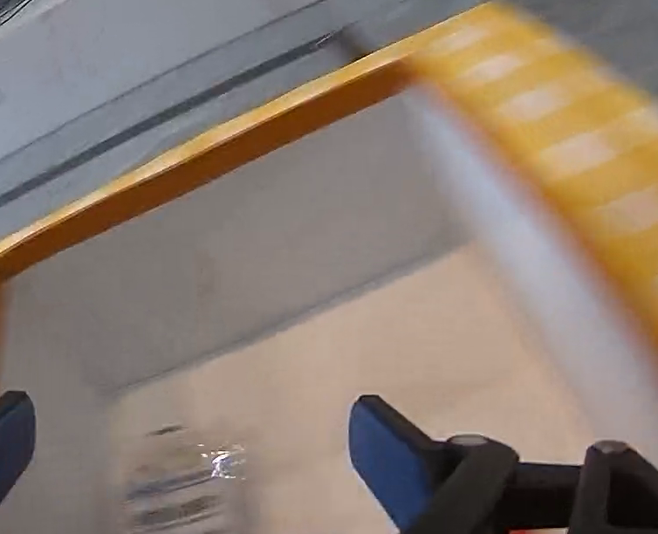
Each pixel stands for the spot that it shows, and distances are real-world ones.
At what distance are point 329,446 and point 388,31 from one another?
3.992 feet

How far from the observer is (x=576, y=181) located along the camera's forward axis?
33.8 centimetres

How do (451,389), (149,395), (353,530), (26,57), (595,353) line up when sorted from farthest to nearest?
(26,57) → (149,395) → (451,389) → (353,530) → (595,353)

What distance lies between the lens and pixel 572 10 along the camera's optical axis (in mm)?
1187

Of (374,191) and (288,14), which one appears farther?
(288,14)

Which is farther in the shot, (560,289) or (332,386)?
(332,386)

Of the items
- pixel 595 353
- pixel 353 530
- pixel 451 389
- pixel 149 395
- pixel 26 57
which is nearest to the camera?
pixel 595 353

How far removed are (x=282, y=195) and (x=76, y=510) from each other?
164mm

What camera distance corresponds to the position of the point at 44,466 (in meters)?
0.241

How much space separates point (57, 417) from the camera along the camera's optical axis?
0.884ft

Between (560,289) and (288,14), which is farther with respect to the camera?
(288,14)

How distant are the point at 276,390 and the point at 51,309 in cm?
11.4

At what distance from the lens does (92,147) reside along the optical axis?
4.693 ft

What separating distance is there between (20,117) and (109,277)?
1440 mm

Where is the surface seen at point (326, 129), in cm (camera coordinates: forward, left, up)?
(27.5, 0.0, 5.8)

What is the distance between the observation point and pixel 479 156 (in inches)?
9.08

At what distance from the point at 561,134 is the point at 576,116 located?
0.019m

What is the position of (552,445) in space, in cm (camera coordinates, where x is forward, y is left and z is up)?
(25.0, -9.3, -7.1)

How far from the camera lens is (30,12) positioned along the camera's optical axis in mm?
1391

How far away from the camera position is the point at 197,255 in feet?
0.973

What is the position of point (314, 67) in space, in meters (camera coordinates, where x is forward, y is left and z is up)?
(1.342, 0.022, 0.417)

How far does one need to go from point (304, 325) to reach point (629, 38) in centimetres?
104.4

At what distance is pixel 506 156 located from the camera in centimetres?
21.3
